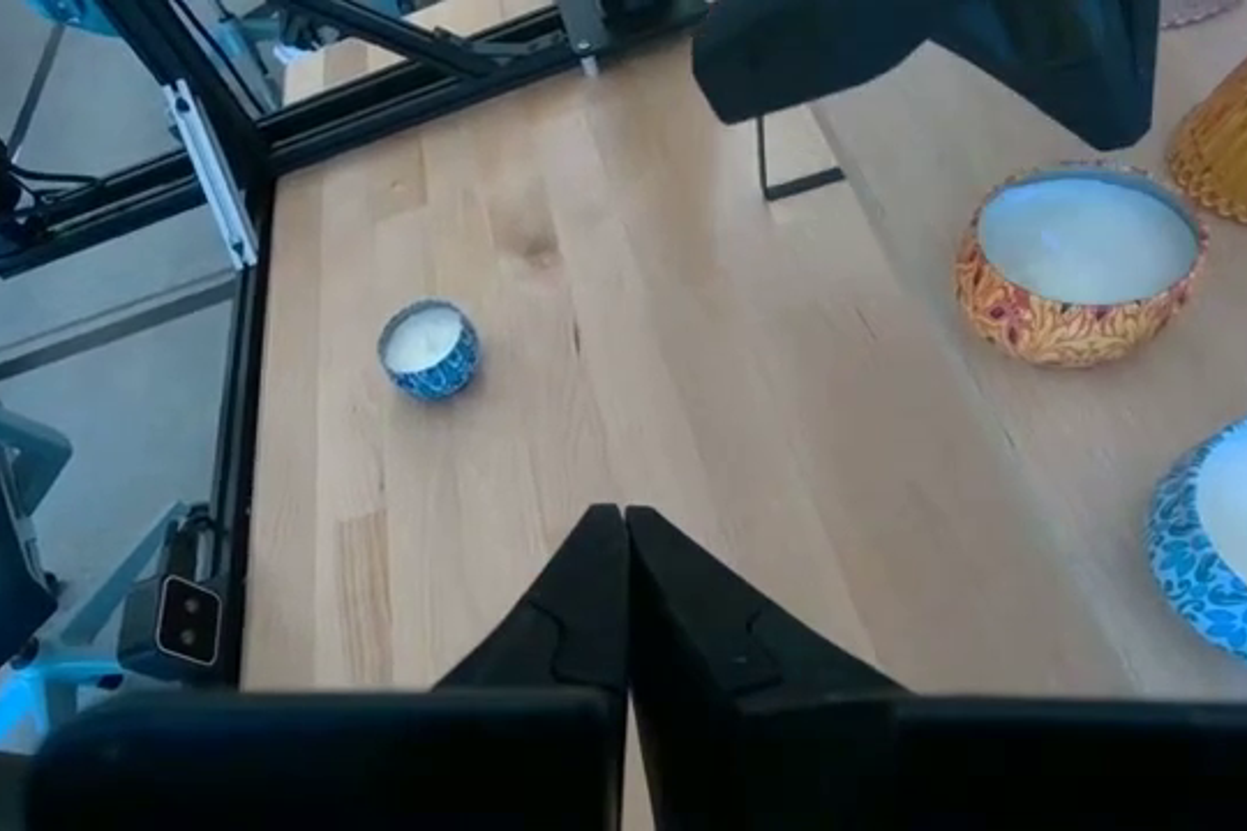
### Relative to where the low blue-rimmed holder @ (430, 338) is, is the orange-patterned holder @ (1081, 255) closer to the lens or farther from it?
closer

### From what you can see, is the low blue-rimmed holder @ (430, 338) too wide to fit between fingers opened to 9 centimetres? (yes/no)
No.

### Is the low blue-rimmed holder @ (430, 338) found to the left or right of the orange-patterned holder @ (1081, 255) in this wrist-cam image?
left

